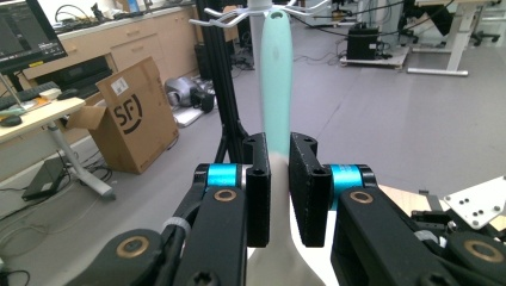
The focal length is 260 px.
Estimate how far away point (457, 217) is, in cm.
34.3
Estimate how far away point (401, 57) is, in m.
2.89
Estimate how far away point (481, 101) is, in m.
2.05
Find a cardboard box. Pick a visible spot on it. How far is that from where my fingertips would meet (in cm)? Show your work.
Where the fingertips would meet: pixel (276, 157), depth: about 11.2 cm
Cardboard box: pixel (129, 122), depth: about 165.4 cm
Ahead = object depth - fingertip depth = 165.4 - 11.2 = 154.2 cm
Right of the fingertips: about -79.6 cm
Down from the fingertips: about -13.6 cm
Distance = sqrt(ahead^2 + right^2 + down^2) = sqrt(154.2^2 + (-79.6)^2 + (-13.6)^2) = 174.1 cm
